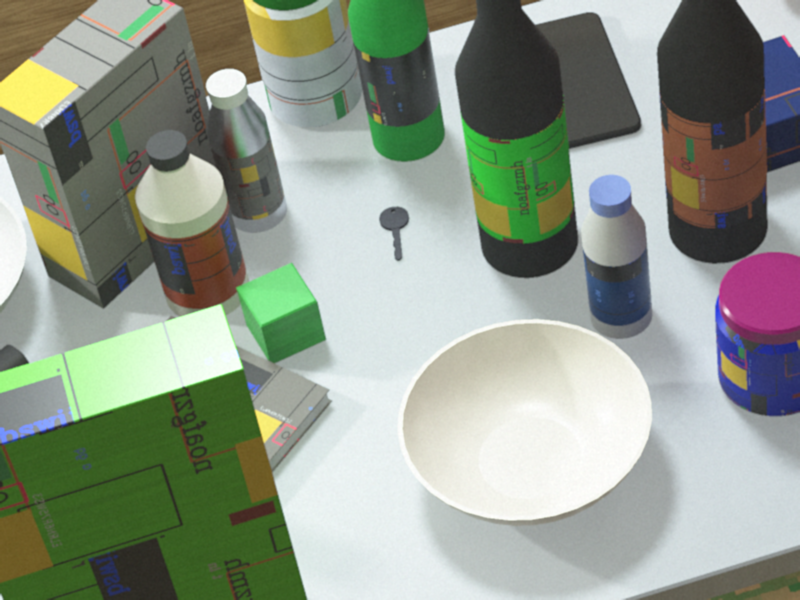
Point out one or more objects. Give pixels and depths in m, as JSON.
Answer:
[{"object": "bottle", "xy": [244, 154], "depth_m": 1.849}, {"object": "box", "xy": [99, 136], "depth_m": 1.786}]

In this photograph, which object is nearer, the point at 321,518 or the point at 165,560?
the point at 165,560

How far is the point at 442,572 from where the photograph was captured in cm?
167.6

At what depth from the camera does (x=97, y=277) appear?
185.6 cm

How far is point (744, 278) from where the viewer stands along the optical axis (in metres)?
1.69

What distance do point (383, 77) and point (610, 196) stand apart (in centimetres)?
25.7

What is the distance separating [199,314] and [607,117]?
1.944 feet

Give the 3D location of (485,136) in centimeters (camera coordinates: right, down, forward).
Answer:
(6.2, -11.8, 173.8)

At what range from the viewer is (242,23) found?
2229 millimetres

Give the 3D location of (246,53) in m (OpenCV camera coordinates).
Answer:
(-0.144, -0.231, 2.256)

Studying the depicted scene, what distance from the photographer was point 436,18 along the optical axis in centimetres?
228.9

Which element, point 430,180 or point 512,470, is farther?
point 430,180

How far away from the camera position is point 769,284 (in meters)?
1.69

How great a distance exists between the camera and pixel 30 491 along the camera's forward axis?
4.697ft

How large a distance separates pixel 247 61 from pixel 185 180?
51.3cm

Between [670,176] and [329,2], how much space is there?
311mm

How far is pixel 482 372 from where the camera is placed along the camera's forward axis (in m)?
1.76
